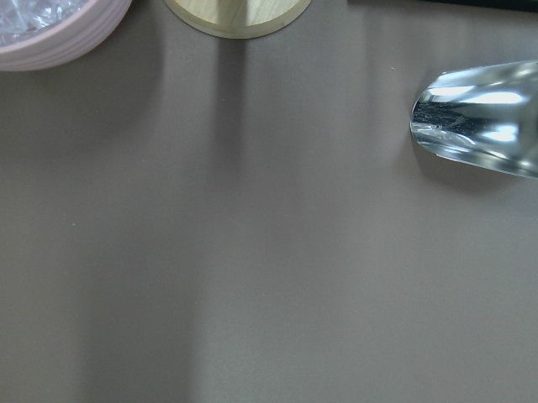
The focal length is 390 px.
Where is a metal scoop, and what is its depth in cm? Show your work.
Position in the image: (480, 125)
Endpoints: (473, 68), (473, 165)
Span in the image = 165 - 68 = 97 px
True span ≈ 7.9 cm
Depth = focal length · true span / span in the image = 390 · 7.9 / 97 = 31.8 cm
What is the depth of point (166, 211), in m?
0.315
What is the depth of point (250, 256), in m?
0.317
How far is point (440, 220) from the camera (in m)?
0.327
